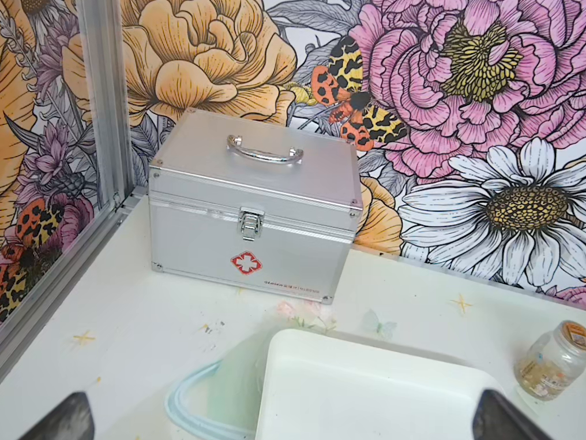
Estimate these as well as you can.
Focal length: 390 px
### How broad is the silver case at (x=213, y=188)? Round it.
0.25 meters

